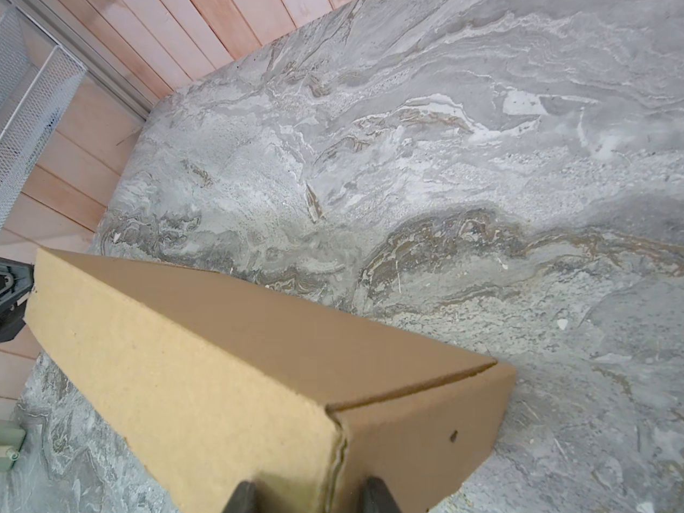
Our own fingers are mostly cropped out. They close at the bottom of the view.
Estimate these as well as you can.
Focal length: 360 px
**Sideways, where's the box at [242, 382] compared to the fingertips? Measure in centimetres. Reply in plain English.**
To be in line with the box at [242, 382], the fingertips should slide 1.7 centimetres to the left.

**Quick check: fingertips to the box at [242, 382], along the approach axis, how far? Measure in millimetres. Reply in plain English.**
Ignoring sideways offset, the box at [242, 382] is ahead of the fingertips along the approach axis by 16 millimetres.

